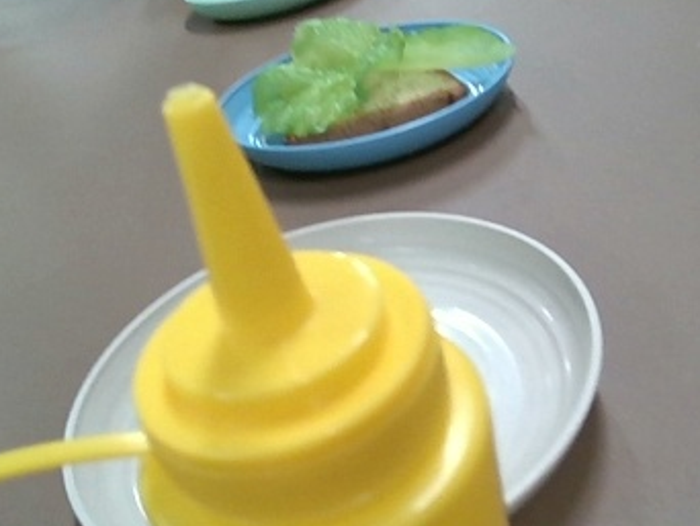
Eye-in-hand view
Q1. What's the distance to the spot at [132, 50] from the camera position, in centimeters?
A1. It's about 82.5 cm away.

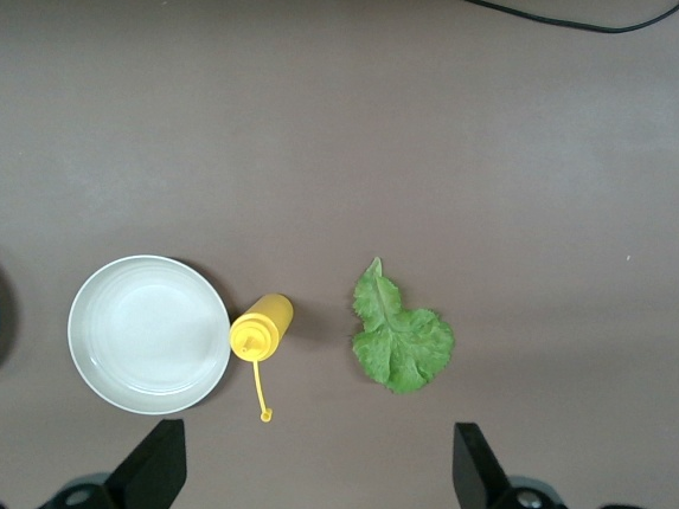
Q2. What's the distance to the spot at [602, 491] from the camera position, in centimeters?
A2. It's about 58.5 cm away.

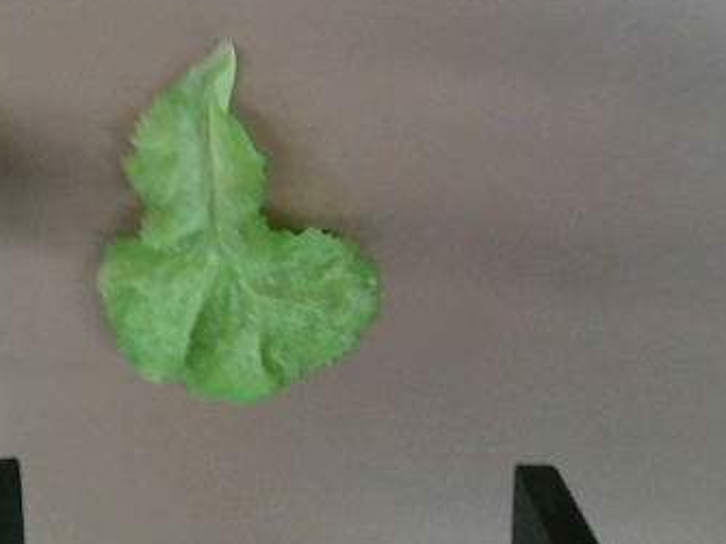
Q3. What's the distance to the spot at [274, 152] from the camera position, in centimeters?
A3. It's about 36.2 cm away.

